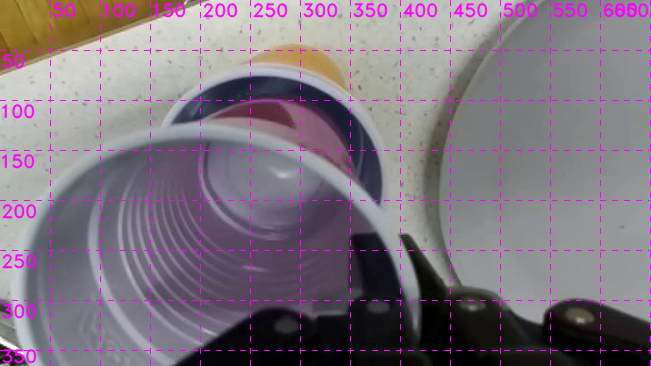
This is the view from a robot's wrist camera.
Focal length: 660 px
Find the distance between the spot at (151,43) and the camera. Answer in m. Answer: About 0.360 meters.
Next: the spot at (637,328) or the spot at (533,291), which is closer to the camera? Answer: The spot at (637,328).
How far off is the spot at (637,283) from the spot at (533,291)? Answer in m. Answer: About 0.057 meters.
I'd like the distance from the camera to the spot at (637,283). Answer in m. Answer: About 0.400 meters.
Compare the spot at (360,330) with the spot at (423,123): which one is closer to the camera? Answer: The spot at (360,330).
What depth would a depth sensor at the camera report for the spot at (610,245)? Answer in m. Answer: About 0.392 meters.
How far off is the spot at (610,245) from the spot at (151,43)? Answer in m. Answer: About 0.284 meters.
